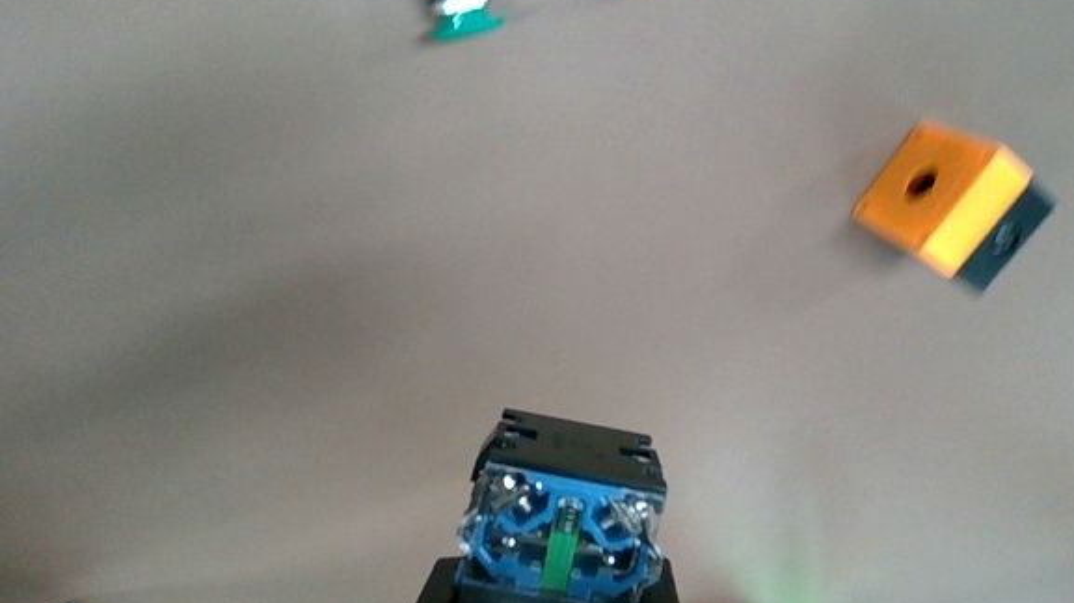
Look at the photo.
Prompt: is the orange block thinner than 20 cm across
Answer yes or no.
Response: yes

